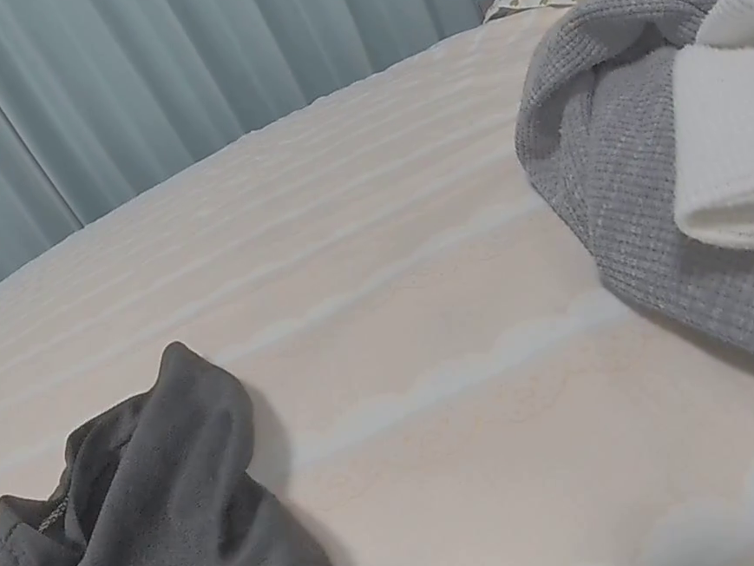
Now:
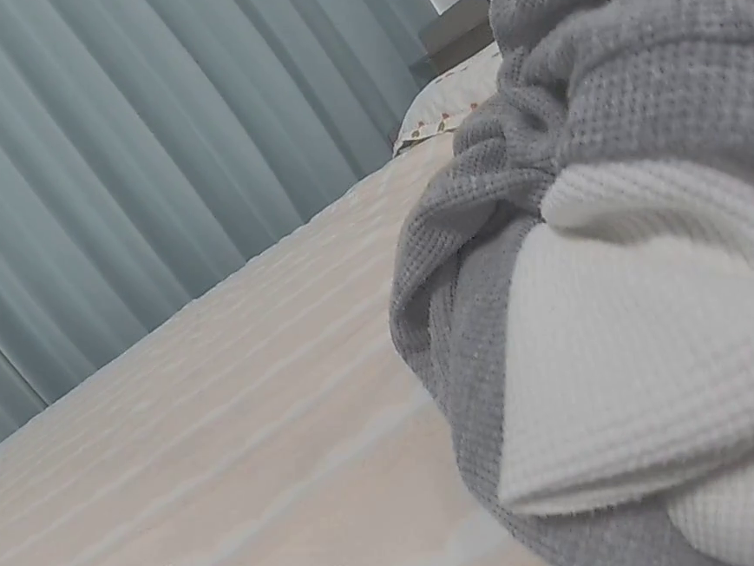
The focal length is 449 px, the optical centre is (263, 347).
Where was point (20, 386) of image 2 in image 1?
[58, 205]
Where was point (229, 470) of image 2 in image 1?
[315, 254]
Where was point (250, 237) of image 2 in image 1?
[315, 82]
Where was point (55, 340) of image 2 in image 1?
[99, 164]
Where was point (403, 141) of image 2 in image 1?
[499, 8]
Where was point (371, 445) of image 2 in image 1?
[479, 235]
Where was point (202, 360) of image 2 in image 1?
[270, 177]
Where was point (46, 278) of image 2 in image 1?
[97, 98]
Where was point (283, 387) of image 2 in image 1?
[371, 192]
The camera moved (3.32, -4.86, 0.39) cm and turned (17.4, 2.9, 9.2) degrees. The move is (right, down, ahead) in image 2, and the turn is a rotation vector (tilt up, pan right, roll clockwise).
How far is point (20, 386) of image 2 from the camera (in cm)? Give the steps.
Same point in image 1: (58, 205)
Lens distortion: too large to triangulate
Depth ≈ 133.1 cm
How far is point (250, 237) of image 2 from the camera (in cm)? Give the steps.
Same point in image 1: (315, 82)
Lens distortion: too large to triangulate
Depth ≈ 126.6 cm
